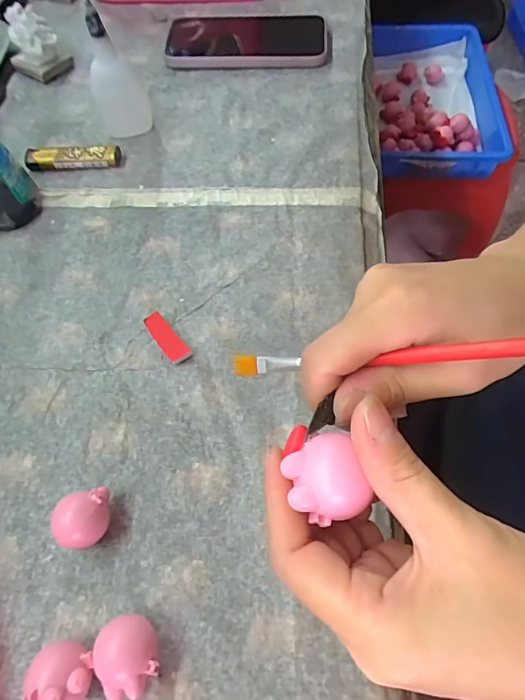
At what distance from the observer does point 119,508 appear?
256mm

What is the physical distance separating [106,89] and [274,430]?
316 mm

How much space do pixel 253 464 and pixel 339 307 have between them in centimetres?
12.2

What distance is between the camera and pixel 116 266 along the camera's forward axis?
339mm

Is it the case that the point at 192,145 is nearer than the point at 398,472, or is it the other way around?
the point at 398,472

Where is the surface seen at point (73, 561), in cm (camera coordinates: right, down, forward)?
(-10.4, 11.7, 24.4)

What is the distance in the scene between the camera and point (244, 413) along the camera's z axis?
276mm

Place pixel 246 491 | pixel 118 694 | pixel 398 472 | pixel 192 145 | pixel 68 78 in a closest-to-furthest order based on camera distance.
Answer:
pixel 398 472 < pixel 118 694 < pixel 246 491 < pixel 192 145 < pixel 68 78

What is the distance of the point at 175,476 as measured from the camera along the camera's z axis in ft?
0.86

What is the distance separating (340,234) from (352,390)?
0.669ft

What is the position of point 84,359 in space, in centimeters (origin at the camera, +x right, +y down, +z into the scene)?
(-12.1, 0.7, 30.2)

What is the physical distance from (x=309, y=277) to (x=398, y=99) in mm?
699

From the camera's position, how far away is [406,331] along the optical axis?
15.8 centimetres

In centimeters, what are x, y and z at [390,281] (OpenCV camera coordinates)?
(4.8, -2.6, 16.7)

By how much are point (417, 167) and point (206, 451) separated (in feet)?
2.11

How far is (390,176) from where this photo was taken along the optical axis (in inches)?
28.95

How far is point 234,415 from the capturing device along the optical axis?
0.907 ft

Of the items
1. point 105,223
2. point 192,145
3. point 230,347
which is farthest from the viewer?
point 192,145

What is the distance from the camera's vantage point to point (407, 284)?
0.16 m

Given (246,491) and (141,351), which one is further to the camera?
(141,351)

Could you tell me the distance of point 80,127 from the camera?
421 mm

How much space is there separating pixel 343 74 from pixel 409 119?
0.42m

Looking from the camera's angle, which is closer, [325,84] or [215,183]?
[215,183]
